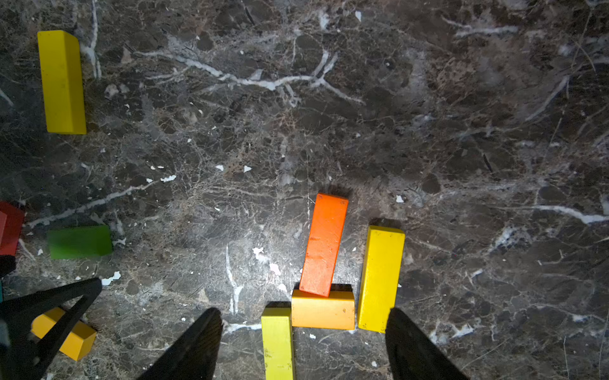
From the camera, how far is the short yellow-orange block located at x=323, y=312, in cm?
Roughly 20.3 centimeters from the viewpoint.
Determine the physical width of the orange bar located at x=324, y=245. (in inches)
Probably around 1.2 inches.
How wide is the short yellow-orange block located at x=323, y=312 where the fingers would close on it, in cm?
Looks like 2.9 centimeters.
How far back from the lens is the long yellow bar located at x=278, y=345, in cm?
21.2 centimeters, roughly.
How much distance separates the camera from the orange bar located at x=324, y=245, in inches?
7.8 inches.
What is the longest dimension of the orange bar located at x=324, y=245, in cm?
Around 8.9 centimeters, longest side.
